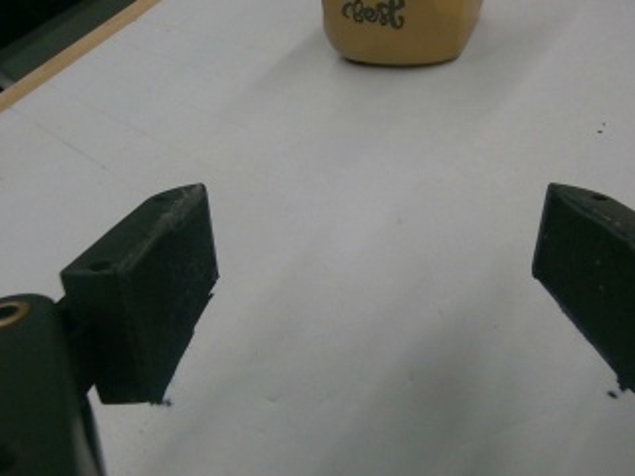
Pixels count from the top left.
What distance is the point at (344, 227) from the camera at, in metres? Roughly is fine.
0.17m

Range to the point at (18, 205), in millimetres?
255mm

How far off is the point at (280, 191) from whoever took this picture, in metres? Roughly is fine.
0.20m

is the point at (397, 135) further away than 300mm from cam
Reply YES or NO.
NO

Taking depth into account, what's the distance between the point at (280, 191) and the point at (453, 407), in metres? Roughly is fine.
0.12m

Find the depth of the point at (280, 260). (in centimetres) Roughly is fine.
17cm

